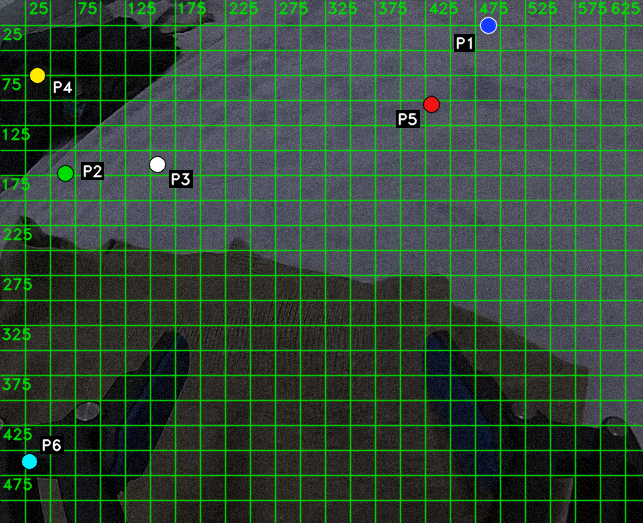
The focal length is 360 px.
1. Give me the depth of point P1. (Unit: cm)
35.0
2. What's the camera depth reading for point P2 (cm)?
43.9
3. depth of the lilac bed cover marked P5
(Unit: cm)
26.6
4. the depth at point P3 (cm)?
33.7
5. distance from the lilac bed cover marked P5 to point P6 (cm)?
31.6
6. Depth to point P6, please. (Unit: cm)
5.3
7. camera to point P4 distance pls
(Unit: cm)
43.1
